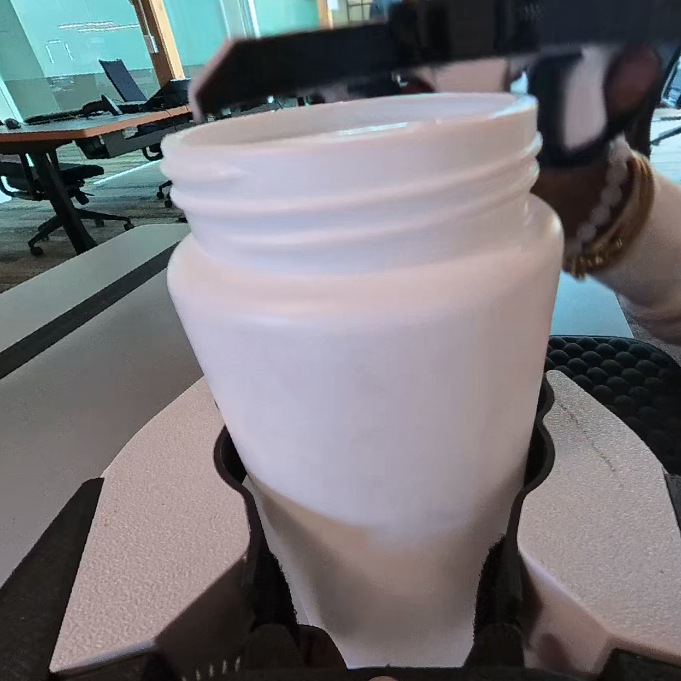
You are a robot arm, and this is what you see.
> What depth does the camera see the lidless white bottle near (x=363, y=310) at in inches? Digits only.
2.3
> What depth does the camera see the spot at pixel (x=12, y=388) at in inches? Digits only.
16.8
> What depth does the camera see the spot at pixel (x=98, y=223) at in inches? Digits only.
152.4
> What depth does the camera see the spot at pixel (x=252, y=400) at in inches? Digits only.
2.9
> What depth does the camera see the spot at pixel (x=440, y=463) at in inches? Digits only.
2.8
